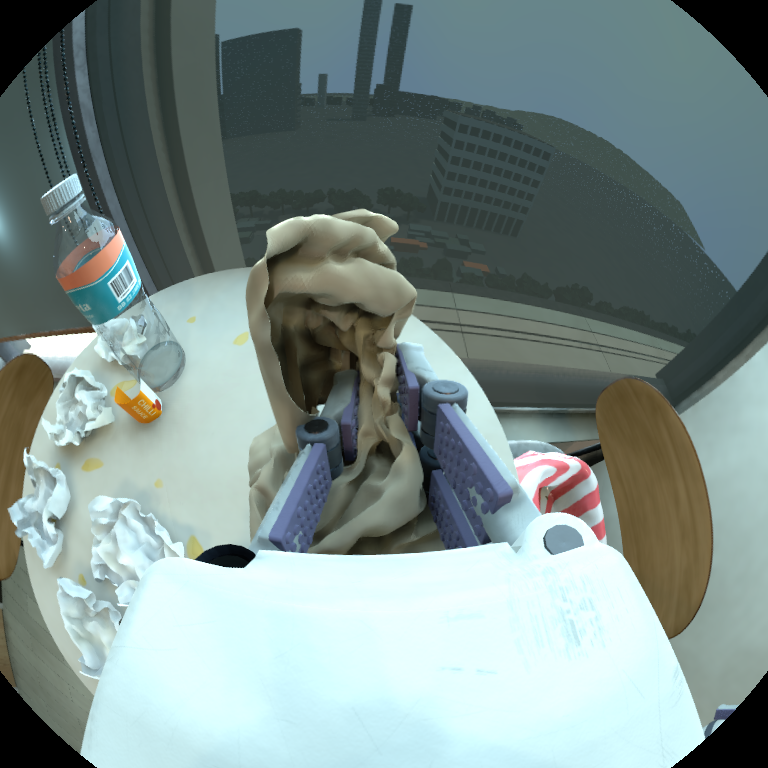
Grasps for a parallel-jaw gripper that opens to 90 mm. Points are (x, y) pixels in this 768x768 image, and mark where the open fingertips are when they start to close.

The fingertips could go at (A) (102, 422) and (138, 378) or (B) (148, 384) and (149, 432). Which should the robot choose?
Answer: B

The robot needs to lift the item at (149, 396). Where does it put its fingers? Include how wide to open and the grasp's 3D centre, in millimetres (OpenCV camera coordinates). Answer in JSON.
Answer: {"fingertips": [[128, 437], [173, 391]], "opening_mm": 68, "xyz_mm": [-228, 29, 216]}

